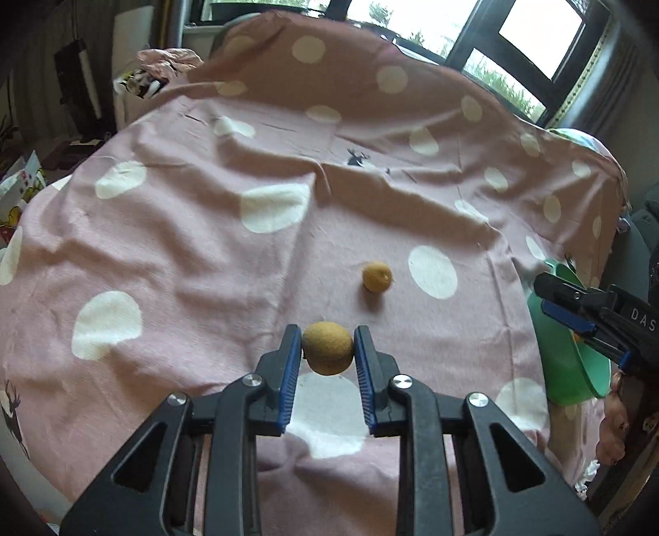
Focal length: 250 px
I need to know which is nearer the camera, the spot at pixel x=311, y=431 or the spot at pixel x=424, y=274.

It looks like the spot at pixel x=311, y=431 is nearer.

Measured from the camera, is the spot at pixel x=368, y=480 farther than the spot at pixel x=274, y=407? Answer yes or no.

Yes

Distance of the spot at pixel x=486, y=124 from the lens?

It's 44.7 centimetres away.

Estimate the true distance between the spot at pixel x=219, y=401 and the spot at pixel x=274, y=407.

About 1.8 centimetres, straight-line.

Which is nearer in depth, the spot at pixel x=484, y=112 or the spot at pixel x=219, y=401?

Looks like the spot at pixel x=219, y=401.

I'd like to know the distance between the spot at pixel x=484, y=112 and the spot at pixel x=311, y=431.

Somewhere around 68.8 centimetres.

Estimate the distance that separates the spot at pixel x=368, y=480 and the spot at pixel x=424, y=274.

Somewhere around 20.8 centimetres.

